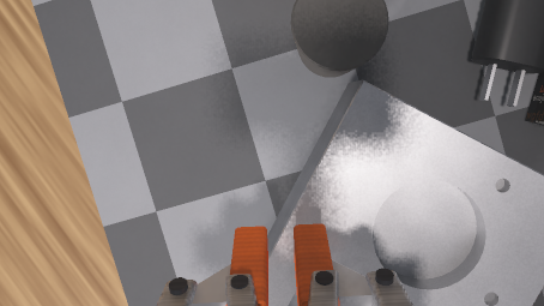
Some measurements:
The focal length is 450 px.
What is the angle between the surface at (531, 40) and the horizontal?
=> Approx. 0°.
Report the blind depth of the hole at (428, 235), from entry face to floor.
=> Approx. 9 mm.
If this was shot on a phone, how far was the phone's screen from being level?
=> Approx. 9°.
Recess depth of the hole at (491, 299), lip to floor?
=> Approx. 3 mm.
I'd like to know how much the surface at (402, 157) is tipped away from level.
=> Approx. 0°.
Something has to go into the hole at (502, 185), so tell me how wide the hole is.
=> Approx. 5 mm.
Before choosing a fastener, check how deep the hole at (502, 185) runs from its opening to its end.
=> Approx. 4 mm.
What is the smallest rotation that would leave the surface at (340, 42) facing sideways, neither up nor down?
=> Approx. 90°.
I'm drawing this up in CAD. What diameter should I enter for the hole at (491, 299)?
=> Approx. 5 mm.
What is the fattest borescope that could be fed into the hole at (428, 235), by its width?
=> Approx. 39 mm.
